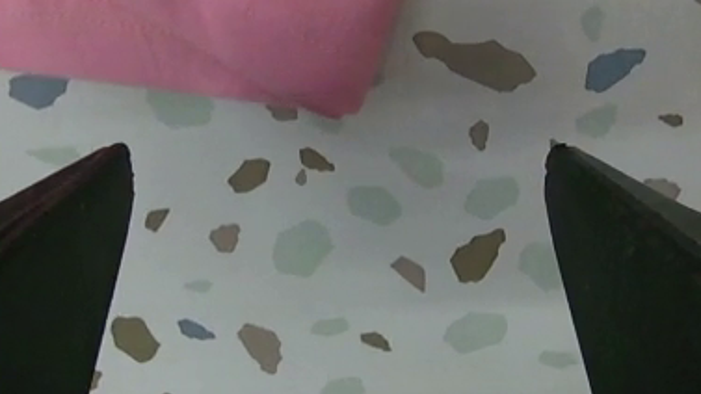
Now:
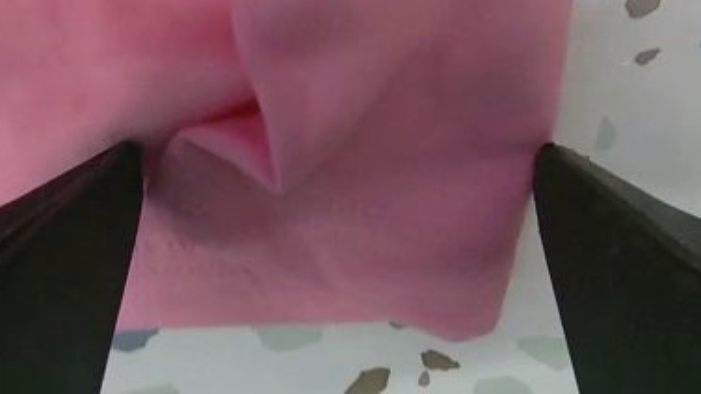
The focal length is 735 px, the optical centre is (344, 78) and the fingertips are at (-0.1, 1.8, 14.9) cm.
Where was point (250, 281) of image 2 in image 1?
[146, 42]
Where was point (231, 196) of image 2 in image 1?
out of view
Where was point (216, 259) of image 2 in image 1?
[117, 13]
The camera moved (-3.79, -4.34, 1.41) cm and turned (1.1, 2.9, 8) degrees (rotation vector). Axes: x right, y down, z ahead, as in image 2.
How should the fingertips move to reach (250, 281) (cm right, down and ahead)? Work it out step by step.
In image 1: (146, 42)
Lens distortion: small
With the camera's turn undone = (146, 42) rotated by (-1.1, -2.9, -8) degrees = (104, 87)
Disparity in y = 87 - 281 = -194 px
Pixels from centre = 87 - 78 = 9 px
Depth = (focal length · move down - pixels from centre · move ahead) / disparity = (735 · (-4.34) - 9 · 1.41) / (-194) = (-3189.9 - 12.69) / (-194) = -3202.59 / (-194) = 16.5 cm
Right of the camera = (x - centre x) · depth / focal length = (250 - 344) · 16.5 / 735 = -2.1 cm
Down from the camera = (y - centre y) · depth / focal length = (281 - 78) · 16.5 / 735 = 4.6 cm
Offset = (right, down, depth) - fingertips = (-2.1, 4.6, 16.5) - (-0.1, 1.8, 14.9) = (-2.0, 2.8, 1.6) cm
Between the fingers? no
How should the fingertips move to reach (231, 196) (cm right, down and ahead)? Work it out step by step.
In image 1: out of view, so can't triangulate
Estimated depth ≈ 15.2 cm
Right of the camera = (x - centre x) · depth / focal length = (231 - 344) · 15.2 / 735 = -2.3 cm
Down from the camera = (y - centre y) · depth / focal length = (196 - 78) · 15.2 / 735 = 2.4 cm
Offset = (right, down, depth) - fingertips = (-2.3, 2.4, 15.2) - (-0.1, 1.8, 14.9) = (-2.2, 0.6, 0.3) cm
Between the fingers? maybe
